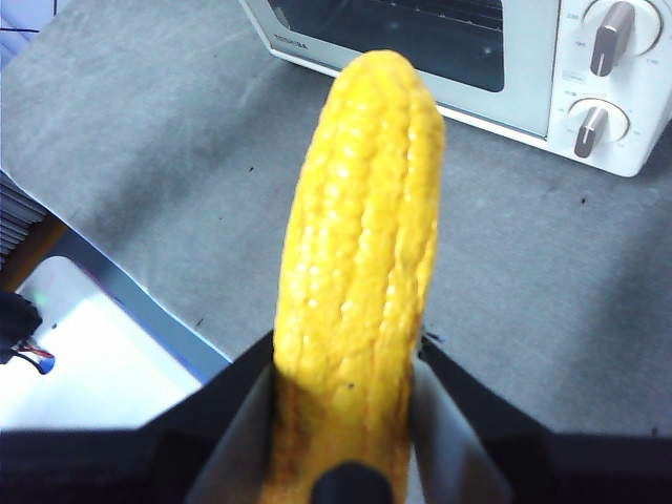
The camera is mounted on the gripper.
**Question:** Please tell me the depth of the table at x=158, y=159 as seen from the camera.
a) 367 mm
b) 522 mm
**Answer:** b

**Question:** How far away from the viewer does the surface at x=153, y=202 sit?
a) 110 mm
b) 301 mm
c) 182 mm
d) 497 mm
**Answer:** d

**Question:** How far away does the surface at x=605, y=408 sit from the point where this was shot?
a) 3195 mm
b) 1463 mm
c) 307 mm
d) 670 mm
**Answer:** c

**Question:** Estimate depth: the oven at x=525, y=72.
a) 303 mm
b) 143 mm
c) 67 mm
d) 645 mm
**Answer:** a

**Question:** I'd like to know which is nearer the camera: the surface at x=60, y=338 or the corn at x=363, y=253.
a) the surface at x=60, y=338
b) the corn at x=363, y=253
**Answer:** b

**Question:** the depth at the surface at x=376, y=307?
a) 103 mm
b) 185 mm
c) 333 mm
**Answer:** a

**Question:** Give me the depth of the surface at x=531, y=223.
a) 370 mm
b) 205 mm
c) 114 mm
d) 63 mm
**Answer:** a

